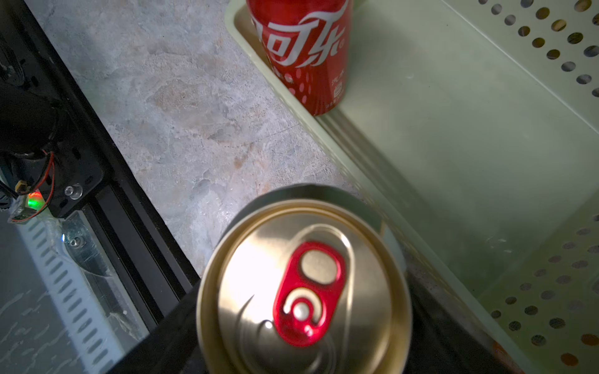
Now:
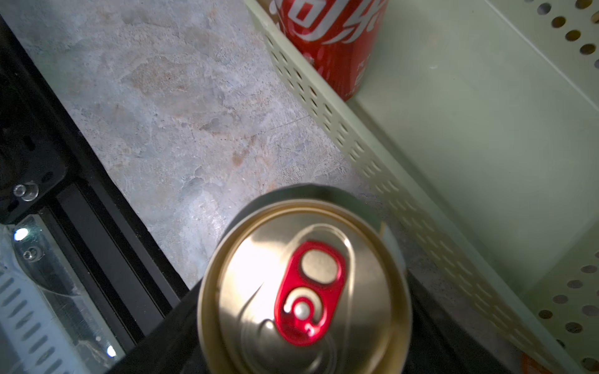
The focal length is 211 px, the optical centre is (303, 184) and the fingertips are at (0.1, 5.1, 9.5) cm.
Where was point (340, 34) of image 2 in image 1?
[308, 59]
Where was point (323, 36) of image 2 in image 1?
[295, 61]
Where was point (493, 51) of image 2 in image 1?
[466, 59]
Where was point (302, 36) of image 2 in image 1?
[280, 62]
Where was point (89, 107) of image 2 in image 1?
[121, 123]
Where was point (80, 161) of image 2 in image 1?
[113, 167]
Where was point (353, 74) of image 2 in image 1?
[331, 88]
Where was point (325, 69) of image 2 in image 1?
[305, 86]
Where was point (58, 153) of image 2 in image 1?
[97, 160]
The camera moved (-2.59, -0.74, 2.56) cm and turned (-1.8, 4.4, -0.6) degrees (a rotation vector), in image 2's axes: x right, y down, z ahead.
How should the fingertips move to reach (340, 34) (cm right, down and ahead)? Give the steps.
Same point in image 1: (308, 59)
Lens distortion: small
Without the rotation = (308, 59) rotated by (1.8, -4.4, 0.6) degrees = (293, 50)
Shift in x = 293 - 340 = -47 px
Pixels from centre = 293 - 303 = -10 px
Depth = (focal length * move right - pixels from centre * move ahead) / shift = (211 * (-2.59) - (-10) * 2.56) / (-47) = (-546.49 - (-25.6)) / (-47) = -520.89 / (-47) = 11.1 cm
Right of the camera ~ 1.9 cm
Down from the camera ~ -7.4 cm
Offset = (right, down, depth) - fingertips = (1.9, -7.4, 11.1) - (0.1, 5.1, 9.5) = (1.8, -12.5, 1.6) cm
Would the fingertips close on that exact spot? no
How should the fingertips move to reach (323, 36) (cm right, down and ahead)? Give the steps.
Same point in image 1: (295, 61)
Lens distortion: small
Without the rotation = (295, 61) rotated by (1.8, -4.4, 0.6) degrees = (280, 51)
Shift in x = 280 - 323 = -43 px
Pixels from centre = 280 - 303 = -23 px
Depth = (focal length * move right - pixels from centre * move ahead) / shift = (211 * (-2.59) - (-23) * 2.56) / (-43) = (-546.49 - (-58.88)) / (-43) = -487.61 / (-43) = 11.3 cm
Right of the camera ~ 1.1 cm
Down from the camera ~ -7.4 cm
Offset = (right, down, depth) - fingertips = (1.1, -7.4, 11.3) - (0.1, 5.1, 9.5) = (1.0, -12.5, 1.8) cm
Would the fingertips close on that exact spot? no
